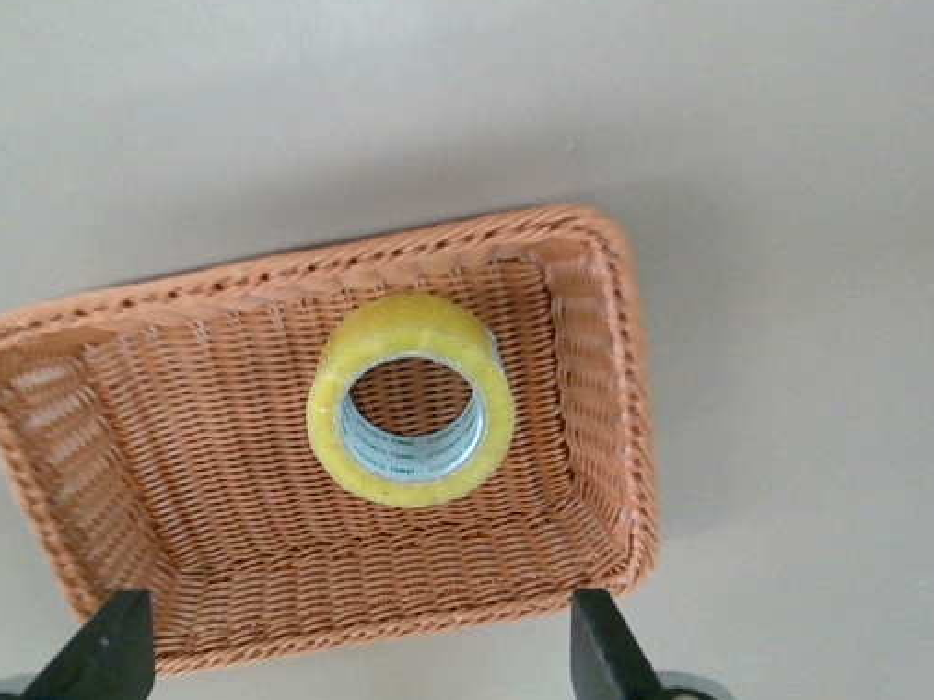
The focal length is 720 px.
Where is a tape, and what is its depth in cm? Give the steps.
Position in the image: (385, 466)
Edge pixels: (411, 293), (411, 505)
Size in the image = 505 - 293 = 212 px
Physical size ~ 11.6 cm
Depth = focal length * physical size / size in the image = 720 * 11.6 / 212 = 39.4 cm
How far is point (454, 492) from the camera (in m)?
0.391
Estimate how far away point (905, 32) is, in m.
0.364
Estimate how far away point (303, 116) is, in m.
0.371
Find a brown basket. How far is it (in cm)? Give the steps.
Position in the image: (139, 406)
Edge pixels: (22, 505), (644, 390)
Size in the image = sqrt((644 - 22)**2 + (505 - 390)**2) = 633 px
Physical size ~ 33.4 cm
Depth = focal length * physical size / size in the image = 720 * 33.4 / 633 = 38.0 cm
